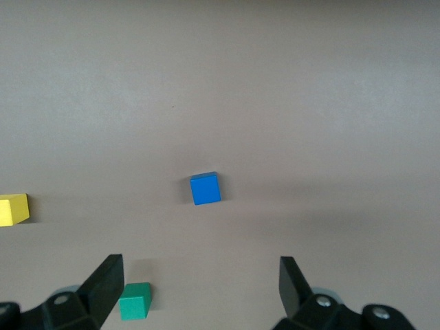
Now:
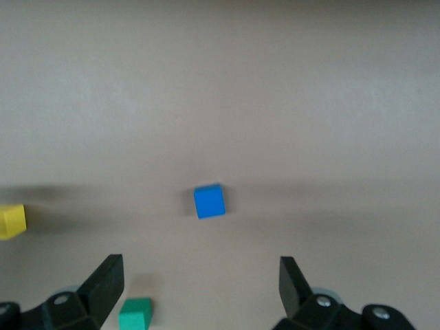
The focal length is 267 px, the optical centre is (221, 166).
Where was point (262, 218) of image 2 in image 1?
[257, 205]
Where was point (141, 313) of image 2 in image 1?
[141, 298]
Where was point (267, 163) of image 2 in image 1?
[261, 152]
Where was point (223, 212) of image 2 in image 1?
[219, 199]
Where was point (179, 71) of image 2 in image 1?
[175, 63]
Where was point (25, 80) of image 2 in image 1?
[26, 72]
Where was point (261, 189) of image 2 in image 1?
[255, 177]
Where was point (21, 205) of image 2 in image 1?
[24, 194]
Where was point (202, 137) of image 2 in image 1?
[198, 126]
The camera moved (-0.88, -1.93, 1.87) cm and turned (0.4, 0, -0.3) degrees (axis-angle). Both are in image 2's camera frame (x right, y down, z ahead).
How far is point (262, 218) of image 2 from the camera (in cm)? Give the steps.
In image 1: (257, 205)
Lens distortion: small
With the camera's turn undone = (257, 205) rotated by (-0.4, 0, 0.3) degrees = (257, 207)
Shift in y = 207 - 218 = -11 px
Pixels from centre = 207 - 166 = 41 px
Depth = (focal length · move down - pixels from centre · move ahead) / shift = (267 · (-1.93) - 41 · 1.87) / (-11) = (-515.31 - 76.67) / (-11) = -591.98 / (-11) = 53.8 cm
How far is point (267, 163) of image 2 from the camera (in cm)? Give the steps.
In image 1: (261, 152)
Lens distortion: small
With the camera's turn undone = (261, 152) rotated by (-0.4, 0, 0.3) degrees = (261, 154)
Shift in y = 154 - 163 = -9 px, too small to triangulate
Depth by eye ≈ 51.9 cm
